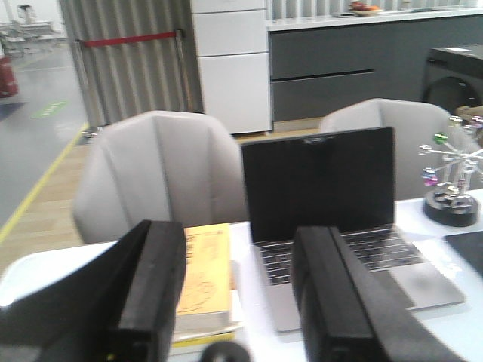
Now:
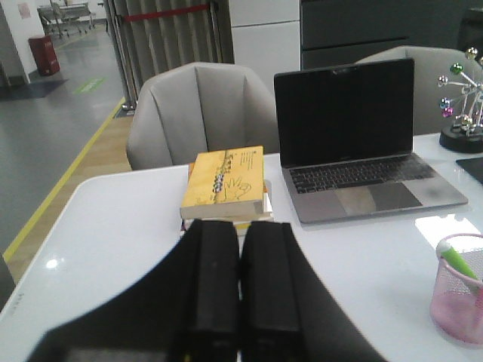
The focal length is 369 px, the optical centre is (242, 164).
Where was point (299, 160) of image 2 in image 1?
[272, 235]
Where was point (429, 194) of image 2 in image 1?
[420, 288]
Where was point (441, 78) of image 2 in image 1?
[424, 147]
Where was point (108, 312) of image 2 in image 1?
on the gripper
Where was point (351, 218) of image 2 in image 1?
hidden
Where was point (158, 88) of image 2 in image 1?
[112, 141]
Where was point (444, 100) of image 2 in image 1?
[428, 170]
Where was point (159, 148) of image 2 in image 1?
[112, 210]
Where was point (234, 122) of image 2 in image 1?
[199, 177]
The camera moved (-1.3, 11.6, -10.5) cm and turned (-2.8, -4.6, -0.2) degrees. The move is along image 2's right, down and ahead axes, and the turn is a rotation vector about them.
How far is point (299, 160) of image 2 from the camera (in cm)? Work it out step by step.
Match in image 1: (272, 235)
Lens distortion: small
Without the rotation = (272, 235) rotated by (2.8, 4.6, 0.2) degrees = (301, 217)
Disparity in y = 217 − 160 = 57 px
Pixels from centre = 217 − 164 = 53 px
Depth = (focal length × move down − pixels from centre × move ahead) ÷ disparity = (369 × 11.6 − 53 × (-10.5)) ÷ 57 = (4280.4 − (-556.5)) ÷ 57 = 4836.9 ÷ 57 = 84.9 cm
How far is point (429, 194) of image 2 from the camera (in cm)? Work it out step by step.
Match in image 1: (420, 288)
Lens distortion: small
Without the rotation = (420, 288) rotated by (2.8, 4.6, 0.2) degrees = (455, 274)
Disparity in y = 274 − 194 = 80 px
Pixels from centre = 274 − 164 = 110 px
Depth = (focal length × move down − pixels from centre × move ahead) ÷ disparity = (369 × 11.6 − 110 × (-10.5)) ÷ 80 = (4280.4 − (-1155)) ÷ 80 = 5435.4 ÷ 80 = 67.9 cm
